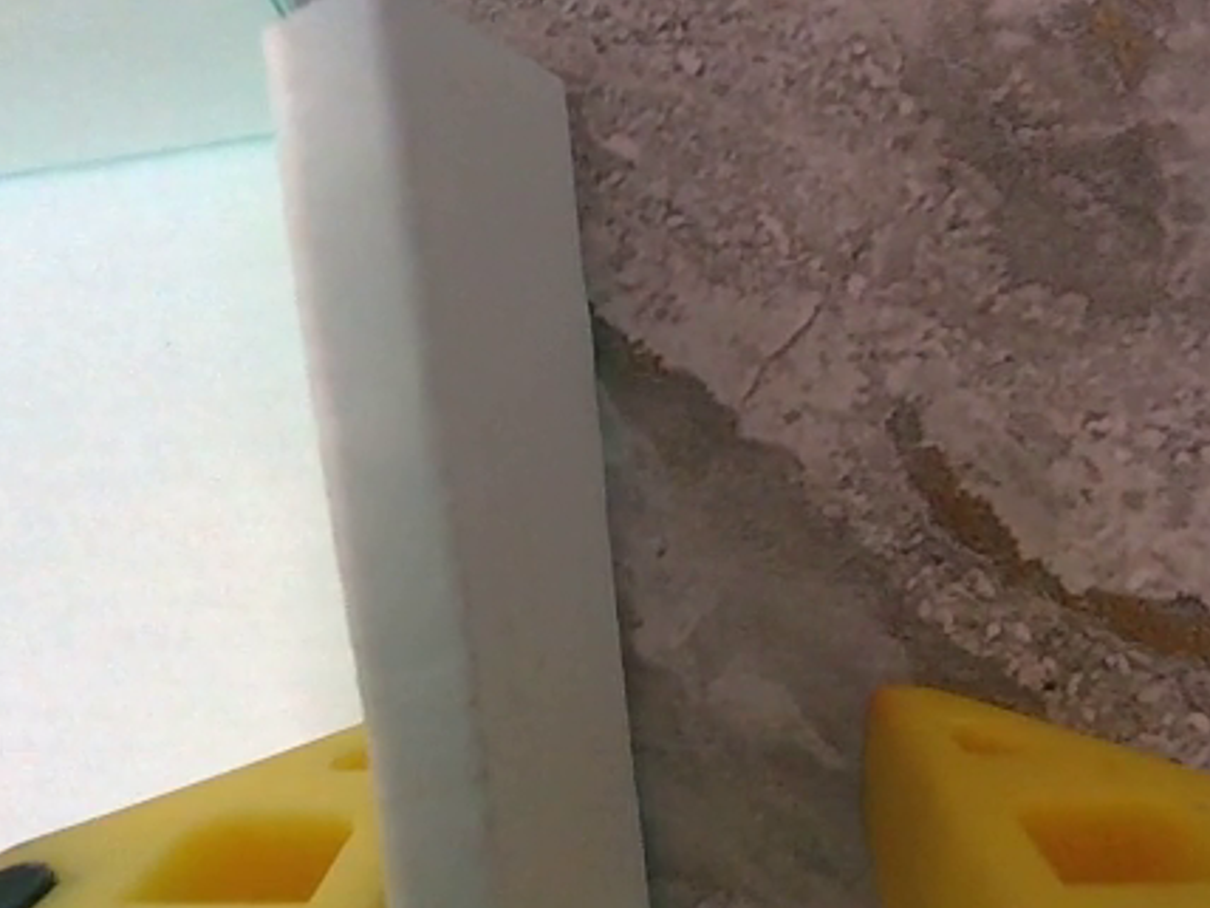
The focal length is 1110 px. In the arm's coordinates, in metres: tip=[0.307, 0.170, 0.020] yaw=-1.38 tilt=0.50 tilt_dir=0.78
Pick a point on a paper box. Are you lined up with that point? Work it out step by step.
Paper box: at (179, 298)
Going straight down, the gripper lands at: (689, 747)
Error right in the image ≈ -0.051 m
Error up in the image ≈ 0.039 m
Image right, in the arm's axes = (cos(yaw), sin(yaw)) = (cos(-1.38), sin(-1.38)) = (0.190, -0.982)
Image up, in the arm's axes = (-sin(yaw), cos(yaw)) = (0.982, 0.190)
Move = error right × image right + error up × image up = -0.051 × (0.190, -0.982) + 0.039 × (0.982, 0.190) = (0.029, 0.057) m
Goal = tip + move = (0.307, 0.170) + (0.029, 0.057) = (0.336, 0.227) m
Length of the move = √(0.029² + 0.057²) = 0.064 m
Lined up (within 0.02 m)? 0.064 ≥ 0.02, so no
